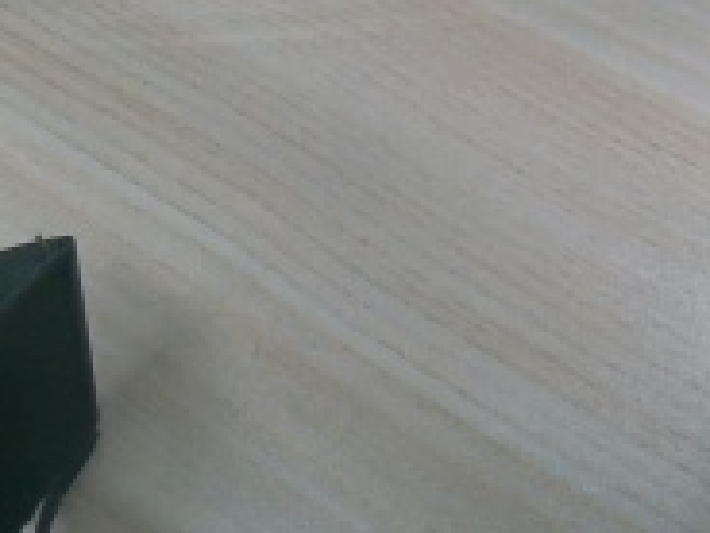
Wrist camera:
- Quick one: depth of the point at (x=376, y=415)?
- Seen from the camera, the point at (x=376, y=415) lies at a depth of 10.0 cm.
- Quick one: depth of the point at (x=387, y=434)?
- Seen from the camera, the point at (x=387, y=434) lies at a depth of 9.9 cm.
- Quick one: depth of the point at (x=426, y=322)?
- Seen from the camera, the point at (x=426, y=322) lies at a depth of 10.4 cm.
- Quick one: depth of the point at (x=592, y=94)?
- Seen from the camera, the point at (x=592, y=94) lies at a depth of 11.5 cm.
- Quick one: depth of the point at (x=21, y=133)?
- Seen from the camera, the point at (x=21, y=133) lies at a depth of 11.9 cm.
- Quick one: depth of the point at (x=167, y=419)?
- Seen from the camera, the point at (x=167, y=419) lies at a depth of 10.2 cm.
